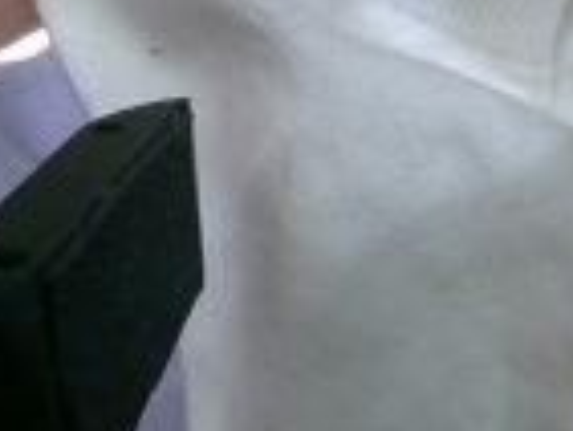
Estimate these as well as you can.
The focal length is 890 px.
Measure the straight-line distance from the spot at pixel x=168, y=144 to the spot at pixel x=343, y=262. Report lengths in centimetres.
approx. 3.4cm
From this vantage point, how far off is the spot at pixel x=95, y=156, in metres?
approx. 0.092m
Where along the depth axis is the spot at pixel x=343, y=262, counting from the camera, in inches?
approx. 4.7in
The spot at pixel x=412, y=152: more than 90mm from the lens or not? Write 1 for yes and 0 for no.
1
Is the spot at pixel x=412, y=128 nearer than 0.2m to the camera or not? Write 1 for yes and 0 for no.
1
